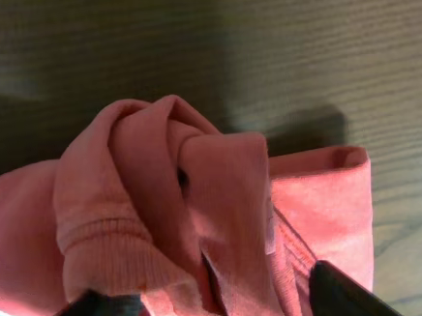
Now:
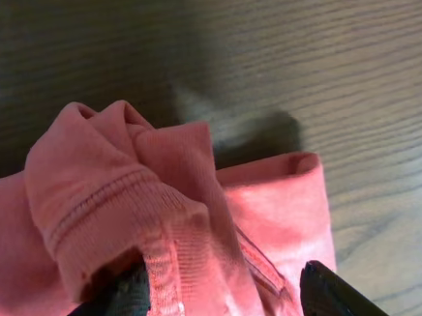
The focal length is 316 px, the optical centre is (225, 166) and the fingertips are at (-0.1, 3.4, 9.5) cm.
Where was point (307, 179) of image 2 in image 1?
[355, 173]
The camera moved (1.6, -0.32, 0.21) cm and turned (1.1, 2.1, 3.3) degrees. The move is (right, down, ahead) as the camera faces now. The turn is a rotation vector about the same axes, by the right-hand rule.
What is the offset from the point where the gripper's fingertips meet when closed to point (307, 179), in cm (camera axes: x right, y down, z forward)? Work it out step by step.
Same point in image 1: (355, 173)
Lens distortion: small
Corrected for the turn = (355, 173) rotated by (-1.1, -2.1, -3.3) degrees = (342, 172)
Disparity in x = 342 - 307 = 35 px
Pixels from centre = 342 - 225 = 117 px
Depth = (focal length * move right - pixels from centre * move ahead) / disparity = (316 * 1.6 - 117 * 0.21) / 35 = (505.6 - 24.57) / 35 = 481.03 / 35 = 13.7 cm
Right of the camera = (x - centre x) * depth / focal length = (307 - 225) * 13.7 / 316 = 3.6 cm
Down from the camera = (y - centre y) * depth / focal length = (179 - 166) * 13.7 / 316 = 0.6 cm
From the fingertips = (right, down, depth) - fingertips = (3.6, 0.6, 13.7) - (-0.1, 3.4, 9.5) = (3.7, -2.8, 4.2) cm
If I closed now, would that point be between the fingertips? no
